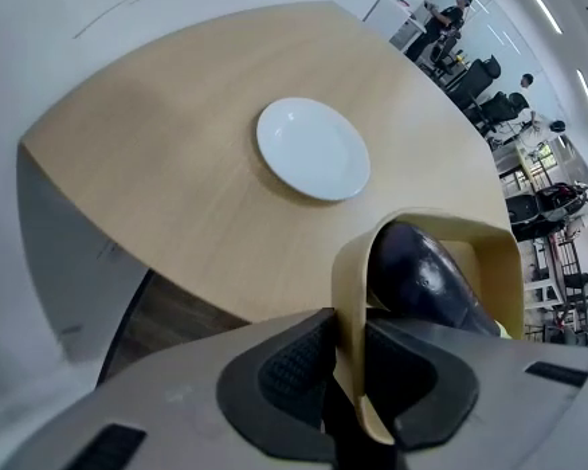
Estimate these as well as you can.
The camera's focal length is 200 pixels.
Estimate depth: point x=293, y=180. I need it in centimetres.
Around 20.1 centimetres.
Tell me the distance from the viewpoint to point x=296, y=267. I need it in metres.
0.185 metres, roughly.
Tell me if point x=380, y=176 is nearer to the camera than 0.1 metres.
no
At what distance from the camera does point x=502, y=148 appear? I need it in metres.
Somewhere near 1.893 metres.
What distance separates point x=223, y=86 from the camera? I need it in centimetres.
That's 20.7 centimetres.
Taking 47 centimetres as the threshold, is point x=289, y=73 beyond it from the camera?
no
